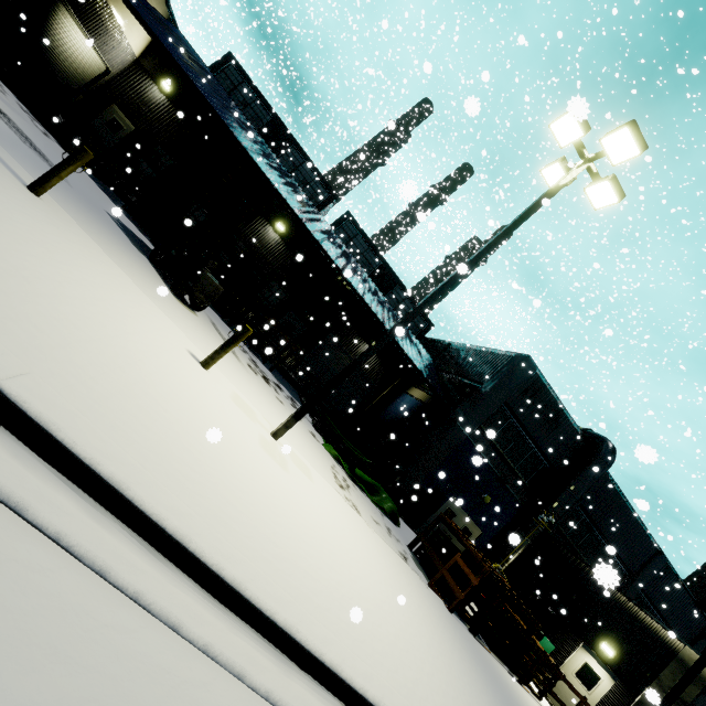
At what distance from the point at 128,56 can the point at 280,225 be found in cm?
1105

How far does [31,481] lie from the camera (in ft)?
7.52

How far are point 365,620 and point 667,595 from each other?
2925 cm

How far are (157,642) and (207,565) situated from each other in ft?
1.93

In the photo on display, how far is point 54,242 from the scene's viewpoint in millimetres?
5188

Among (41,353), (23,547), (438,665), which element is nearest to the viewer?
(23,547)

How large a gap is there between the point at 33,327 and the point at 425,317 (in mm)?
25924

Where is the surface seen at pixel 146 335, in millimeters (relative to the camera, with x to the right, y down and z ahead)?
(-3220, -266, 5496)

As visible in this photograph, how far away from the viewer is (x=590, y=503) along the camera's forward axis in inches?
791

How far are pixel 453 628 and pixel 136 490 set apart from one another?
9.13 metres

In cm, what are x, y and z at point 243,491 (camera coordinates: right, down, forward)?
(-134, 169, 431)

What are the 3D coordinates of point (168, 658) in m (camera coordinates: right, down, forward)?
(-1.19, 1.97, 2.28)

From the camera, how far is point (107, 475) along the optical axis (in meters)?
2.60

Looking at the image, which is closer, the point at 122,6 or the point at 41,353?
the point at 41,353

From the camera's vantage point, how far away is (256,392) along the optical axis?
33.9ft

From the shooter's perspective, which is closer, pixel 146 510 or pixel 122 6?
pixel 146 510

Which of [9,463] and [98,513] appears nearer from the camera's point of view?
[9,463]

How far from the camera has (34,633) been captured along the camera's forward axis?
179 cm

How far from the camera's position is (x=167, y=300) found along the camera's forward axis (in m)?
9.33

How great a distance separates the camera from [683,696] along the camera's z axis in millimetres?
11531

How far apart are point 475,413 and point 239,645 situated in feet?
53.5

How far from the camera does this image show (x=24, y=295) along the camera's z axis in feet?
11.3

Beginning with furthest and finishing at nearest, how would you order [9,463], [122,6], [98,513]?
[122,6]
[98,513]
[9,463]
